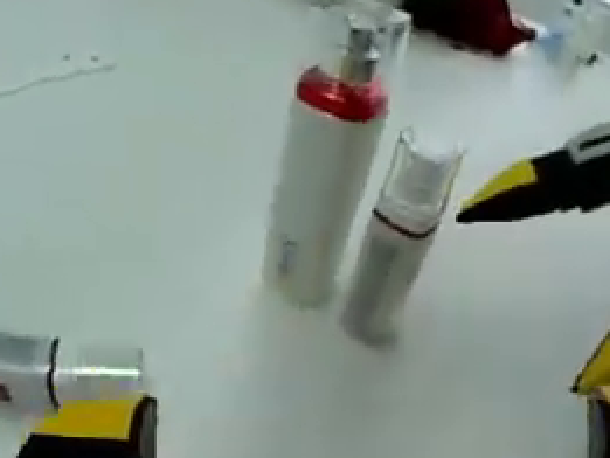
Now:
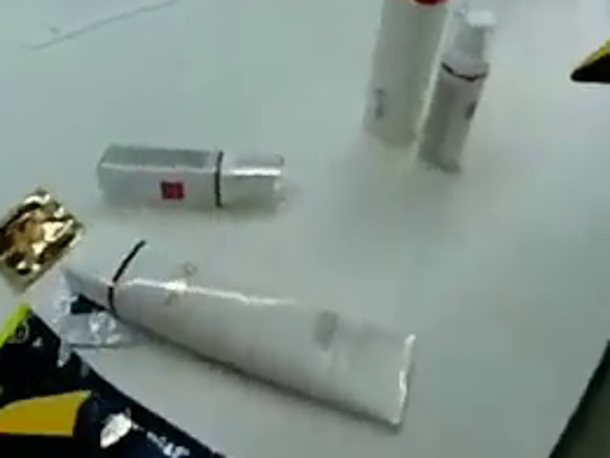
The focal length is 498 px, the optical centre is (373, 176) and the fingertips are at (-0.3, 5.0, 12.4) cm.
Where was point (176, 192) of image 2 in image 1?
[0, 394]
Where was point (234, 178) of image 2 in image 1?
[75, 379]
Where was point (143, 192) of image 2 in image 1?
out of view
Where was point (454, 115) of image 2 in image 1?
[391, 279]
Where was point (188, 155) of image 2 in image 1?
[13, 343]
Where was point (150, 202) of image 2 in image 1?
out of view
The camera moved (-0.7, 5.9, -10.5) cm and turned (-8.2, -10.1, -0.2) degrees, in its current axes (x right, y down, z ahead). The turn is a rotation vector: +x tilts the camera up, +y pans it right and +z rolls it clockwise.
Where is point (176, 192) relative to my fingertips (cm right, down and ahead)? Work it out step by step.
Same point in image 1: (0, 394)
Lens distortion: too large to triangulate
Depth ≈ 29.9 cm
Right of the camera ≈ -12.5 cm
Down from the camera ≈ 1.1 cm
From the fingertips = (right, down, depth) − fingertips = (-12.5, 1.1, 29.9) − (-0.3, 5.0, 12.4) = (-12.2, -3.9, 17.5) cm
Between the fingers? no
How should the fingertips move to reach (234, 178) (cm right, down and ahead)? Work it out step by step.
Same point in image 1: (75, 379)
Lens distortion: too large to triangulate
Depth ≈ 30.4 cm
Right of the camera ≈ -8.7 cm
Down from the camera ≈ 0.2 cm
From the fingertips = (right, down, depth) − fingertips = (-8.7, 0.2, 30.4) − (-0.3, 5.0, 12.4) = (-8.4, -4.8, 18.0) cm
Between the fingers? no
